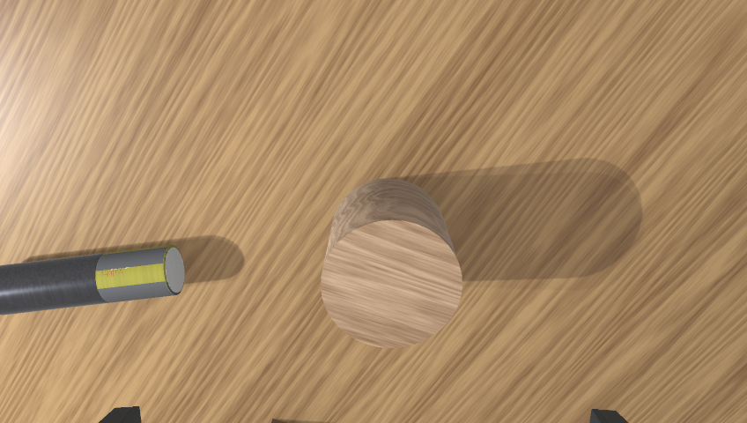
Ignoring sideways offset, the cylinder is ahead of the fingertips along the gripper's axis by 6 cm.
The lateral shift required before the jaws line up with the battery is 10 cm to the left.
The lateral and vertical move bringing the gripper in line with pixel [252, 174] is 4 cm to the left and 2 cm up.
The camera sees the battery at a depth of 19 cm.
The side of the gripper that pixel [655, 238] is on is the right.
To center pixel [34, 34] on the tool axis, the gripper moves 11 cm to the left and 7 cm up.
